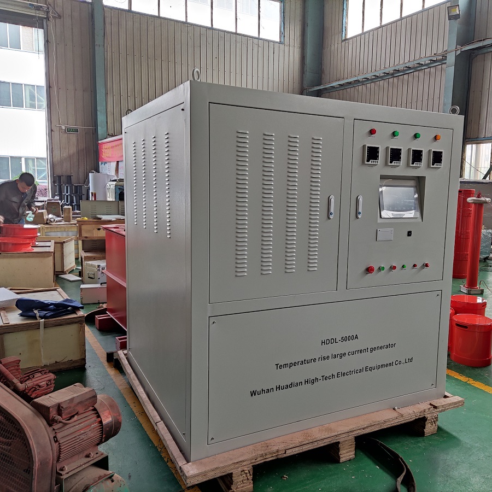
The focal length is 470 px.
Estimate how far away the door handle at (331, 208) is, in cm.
232.0
